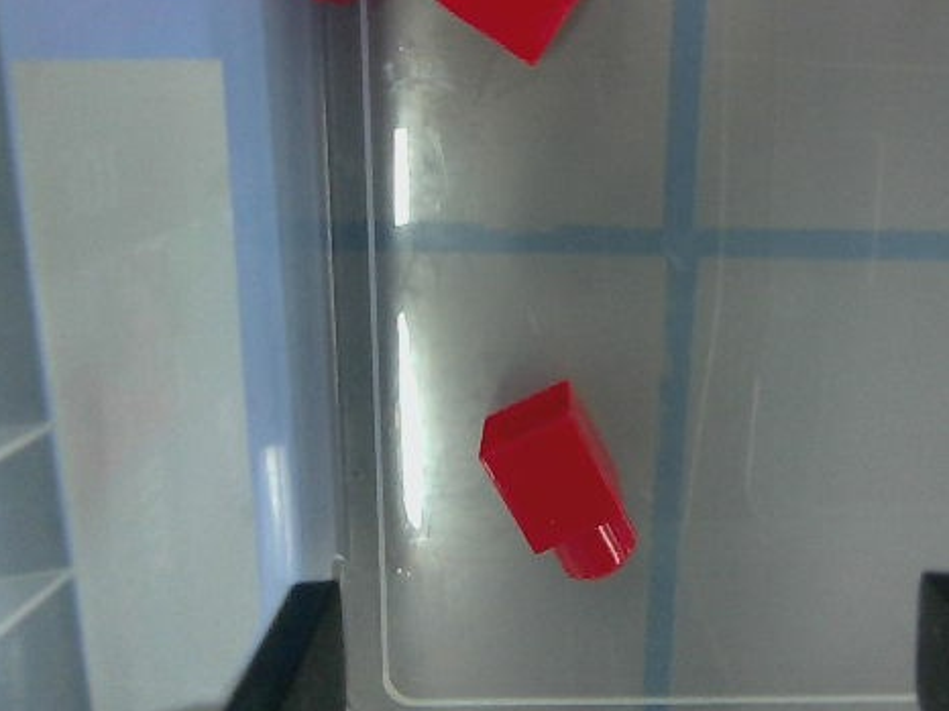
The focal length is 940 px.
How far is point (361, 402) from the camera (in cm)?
31.8
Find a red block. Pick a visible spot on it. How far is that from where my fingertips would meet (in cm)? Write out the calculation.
Where the fingertips would meet: at (624, 599), depth ≈ 16.0 cm
Red block: at (542, 455), depth ≈ 28.3 cm
Ahead = object depth - fingertip depth = 28.3 - 16.0 = 12.3 cm
Right of the fingertips ≈ -1.5 cm
Down from the fingertips ≈ 0.1 cm
Total distance = √(ahead² + right² + down²) = √(12.3² + (-1.5)² + 0.1²) = 12.4 cm
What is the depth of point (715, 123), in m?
0.300
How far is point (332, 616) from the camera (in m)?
0.140
